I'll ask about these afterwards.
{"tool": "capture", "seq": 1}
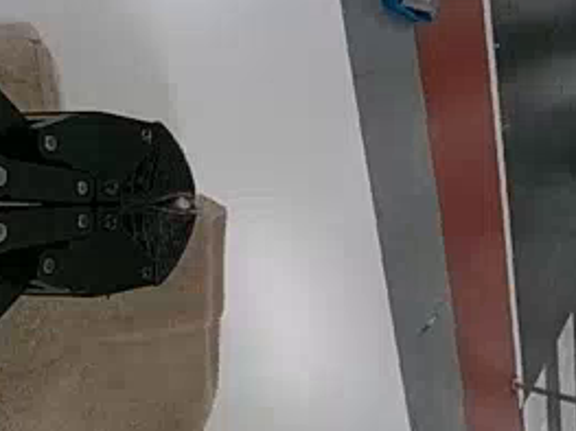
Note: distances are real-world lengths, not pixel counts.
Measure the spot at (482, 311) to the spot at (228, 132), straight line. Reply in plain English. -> I get 108.5 in.
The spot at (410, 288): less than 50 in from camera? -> no
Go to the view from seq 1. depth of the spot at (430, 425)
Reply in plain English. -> Approximately 92.9 in.
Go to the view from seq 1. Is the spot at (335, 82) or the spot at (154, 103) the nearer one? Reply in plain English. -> It looks like the spot at (154, 103) is nearer.
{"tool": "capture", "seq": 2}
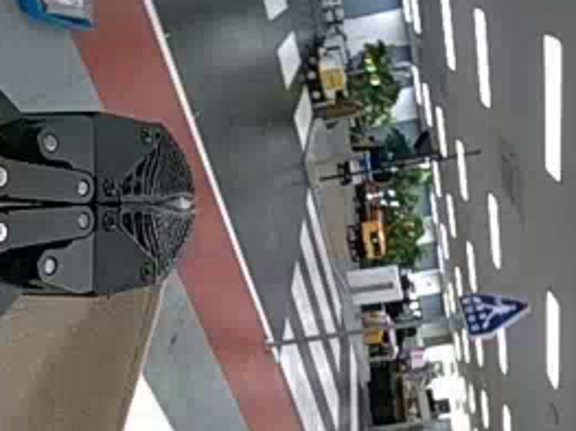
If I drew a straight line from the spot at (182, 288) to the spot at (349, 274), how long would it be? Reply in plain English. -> They're about 228.3 in apart.
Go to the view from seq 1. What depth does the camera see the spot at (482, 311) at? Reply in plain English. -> Approximately 110.1 in.
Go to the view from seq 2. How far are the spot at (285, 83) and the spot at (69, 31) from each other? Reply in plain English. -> About 187.7 in apart.
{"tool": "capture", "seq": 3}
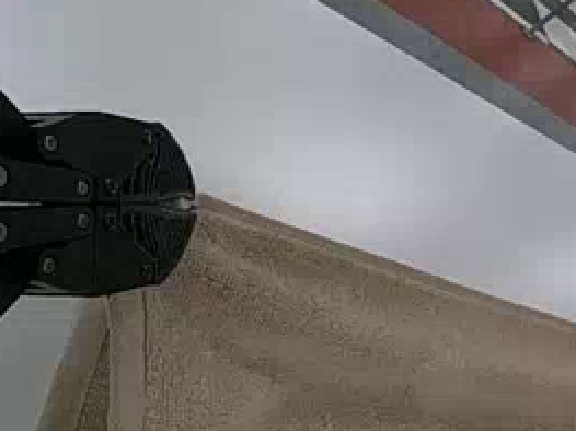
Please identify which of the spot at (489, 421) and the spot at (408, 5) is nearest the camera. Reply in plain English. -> The spot at (489, 421) is closest.
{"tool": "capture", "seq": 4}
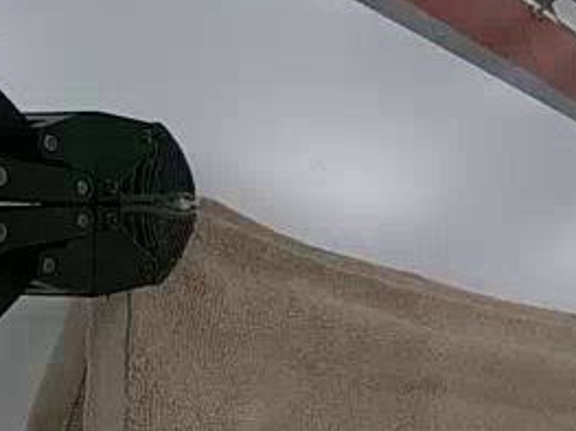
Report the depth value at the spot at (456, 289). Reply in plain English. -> It's 13.8 in away.
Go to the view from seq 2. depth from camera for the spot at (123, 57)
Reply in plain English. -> Estimated at 96.0 in.
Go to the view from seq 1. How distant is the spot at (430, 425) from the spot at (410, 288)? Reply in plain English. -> approx 30.8 in
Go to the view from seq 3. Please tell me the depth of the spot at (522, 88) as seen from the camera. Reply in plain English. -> Maybe 105.8 in.
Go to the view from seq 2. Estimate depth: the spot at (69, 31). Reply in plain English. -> It's roughly 80.1 in from the lens.
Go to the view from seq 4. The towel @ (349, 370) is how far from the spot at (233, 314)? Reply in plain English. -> Around 3.1 in.
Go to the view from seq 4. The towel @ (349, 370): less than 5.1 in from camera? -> no
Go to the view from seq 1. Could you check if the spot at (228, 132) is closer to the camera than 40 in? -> yes
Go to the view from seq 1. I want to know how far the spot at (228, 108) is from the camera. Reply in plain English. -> Approximately 17.0 in.
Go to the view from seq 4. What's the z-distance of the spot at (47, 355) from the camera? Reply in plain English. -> 9.4 in or so.
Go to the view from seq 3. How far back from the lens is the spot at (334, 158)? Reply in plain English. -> 15.6 in, roughly.
